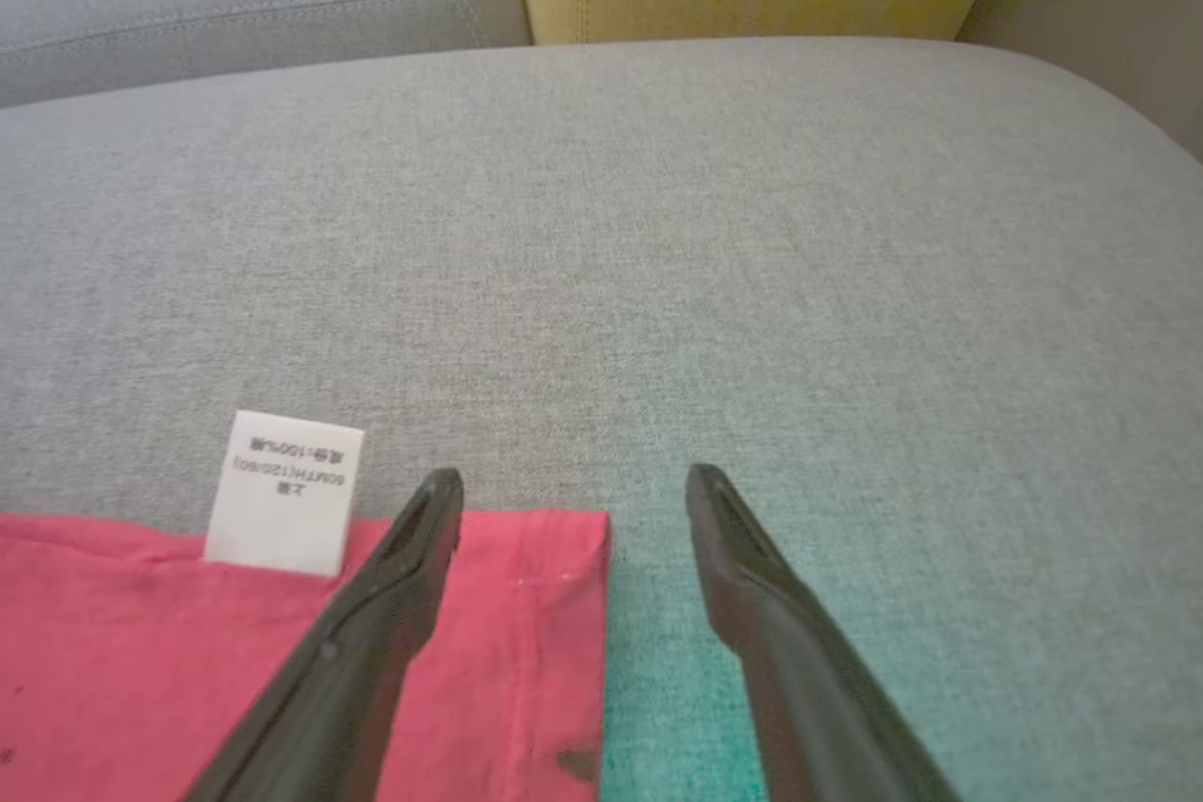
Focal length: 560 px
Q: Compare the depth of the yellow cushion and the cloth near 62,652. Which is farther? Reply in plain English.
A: Measured from the camera, the farther of the yellow cushion and the cloth near 62,652 is the yellow cushion.
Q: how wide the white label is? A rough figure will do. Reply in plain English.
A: The white label is approximately 28 mm in width.
